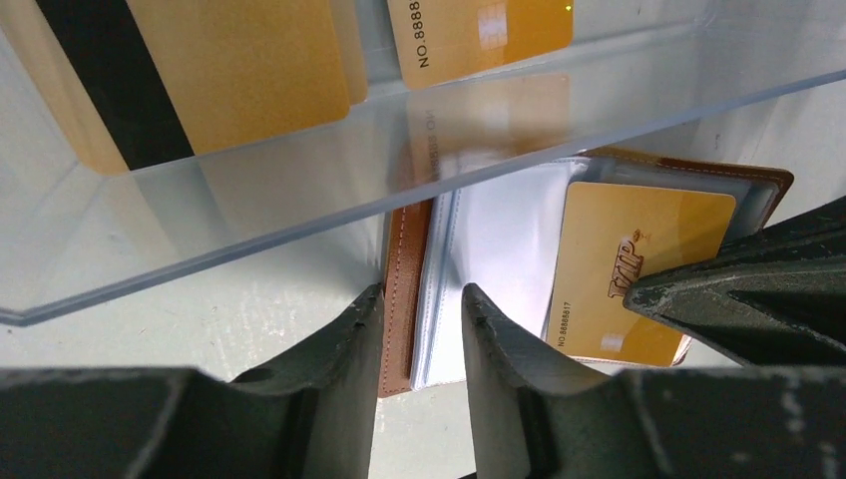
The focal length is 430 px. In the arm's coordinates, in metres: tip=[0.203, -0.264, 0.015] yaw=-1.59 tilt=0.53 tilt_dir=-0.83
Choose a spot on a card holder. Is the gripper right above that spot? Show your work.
Card holder: pixel (404, 299)
Spot straight below the gripper: (418, 290)
Error right in the picture ≈ -0.005 m
Error up in the picture ≈ -0.004 m
Picture right, in the arm's axes = (cos(yaw), sin(yaw)) = (cos(-1.59), sin(-1.59)) = (-0.019, -1.000)
Picture up, in the arm's axes = (-sin(yaw), cos(yaw)) = (1.000, -0.019)
Move = error right * picture right + error up * picture up = -0.005 * (-0.019, -1.000) + (-0.004) * (1.000, -0.019) = (-0.004, 0.005) m
Goal = tip + move = (0.203, -0.264) + (-0.004, 0.005) = (0.199, -0.259) m
Length of the move = sqrt((-0.004)^2 + 0.005^2) = 0.006 m
Lined up (within 0.02 m)? 0.006 < 0.02, so yes
